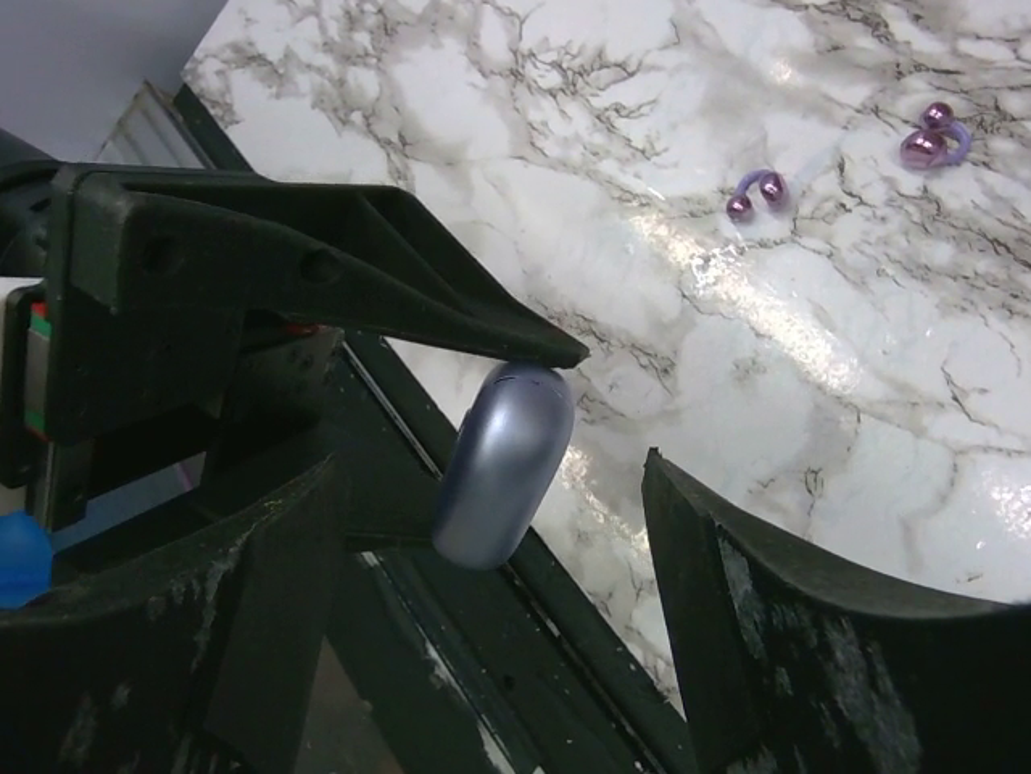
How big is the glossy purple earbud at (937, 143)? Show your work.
Physical span ≈ 2.6 cm
Edge pixels: (919, 170), (954, 120)
Apparent span = √((954 − 919)² + (170 − 120)²) = 61 px
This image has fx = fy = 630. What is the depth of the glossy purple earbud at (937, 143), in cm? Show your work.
Distance = focal length × physical span / apparent span = 630 × 2.6 / 61 = 26.9 cm
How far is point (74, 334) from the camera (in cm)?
12.5
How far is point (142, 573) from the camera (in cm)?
8.3
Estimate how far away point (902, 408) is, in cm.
27.9
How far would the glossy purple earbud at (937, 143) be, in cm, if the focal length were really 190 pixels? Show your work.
Distance = focal length × physical span / apparent span = 190 × 2.6 / 61 = 8.1 cm
